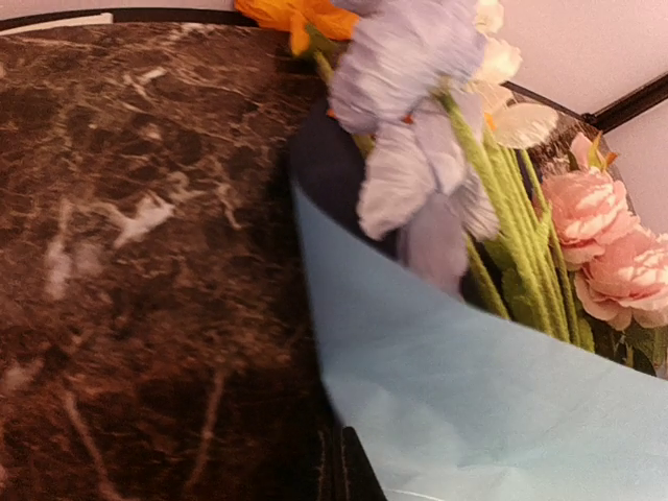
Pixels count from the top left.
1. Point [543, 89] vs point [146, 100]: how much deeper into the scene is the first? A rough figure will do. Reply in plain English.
Around 9 in deeper.
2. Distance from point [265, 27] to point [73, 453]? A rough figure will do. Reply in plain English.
My estimate is 7 in.
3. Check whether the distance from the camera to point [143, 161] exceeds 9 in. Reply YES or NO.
NO
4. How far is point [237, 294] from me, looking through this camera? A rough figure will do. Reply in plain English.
Close to 4 in.
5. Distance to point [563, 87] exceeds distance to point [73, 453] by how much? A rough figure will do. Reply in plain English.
It's 11 in deeper.
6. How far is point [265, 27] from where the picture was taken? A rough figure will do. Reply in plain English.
It's 6 in away.
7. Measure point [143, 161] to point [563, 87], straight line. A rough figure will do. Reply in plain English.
Close to 18 in.
